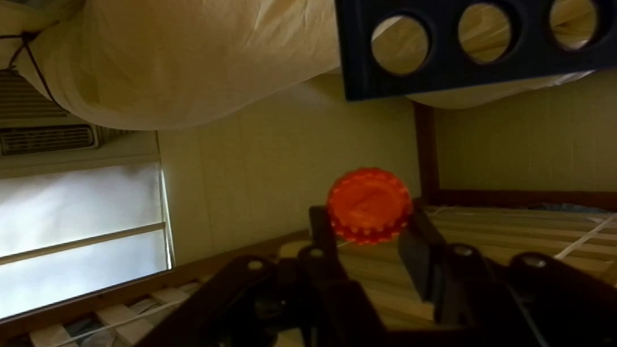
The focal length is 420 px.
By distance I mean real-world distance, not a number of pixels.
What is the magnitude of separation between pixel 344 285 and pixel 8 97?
1.245m

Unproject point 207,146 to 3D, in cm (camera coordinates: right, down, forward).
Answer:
(-34.6, -9.3, 142.4)

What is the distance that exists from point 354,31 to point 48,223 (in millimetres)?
1197

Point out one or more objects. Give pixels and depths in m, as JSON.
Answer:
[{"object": "orange chip", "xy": [369, 205], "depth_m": 0.162}]

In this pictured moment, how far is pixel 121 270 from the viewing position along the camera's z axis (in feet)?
4.055

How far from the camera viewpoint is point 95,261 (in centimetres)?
118.9

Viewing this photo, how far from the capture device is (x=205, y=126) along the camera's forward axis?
4.668ft

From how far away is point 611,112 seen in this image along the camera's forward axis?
1.495m

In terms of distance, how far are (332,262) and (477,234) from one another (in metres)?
1.461

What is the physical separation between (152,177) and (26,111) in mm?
378

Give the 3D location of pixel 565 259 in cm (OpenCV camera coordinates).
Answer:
(66.3, 22.3, 110.8)

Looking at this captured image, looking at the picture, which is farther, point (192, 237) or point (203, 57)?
point (192, 237)

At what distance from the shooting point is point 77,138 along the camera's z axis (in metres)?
1.157

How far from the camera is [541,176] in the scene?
172.2 centimetres

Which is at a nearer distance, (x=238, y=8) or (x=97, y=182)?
(x=238, y=8)

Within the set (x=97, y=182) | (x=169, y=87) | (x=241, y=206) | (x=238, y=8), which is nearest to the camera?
(x=238, y=8)

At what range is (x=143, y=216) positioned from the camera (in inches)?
50.33

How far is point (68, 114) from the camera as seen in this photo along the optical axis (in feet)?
3.748
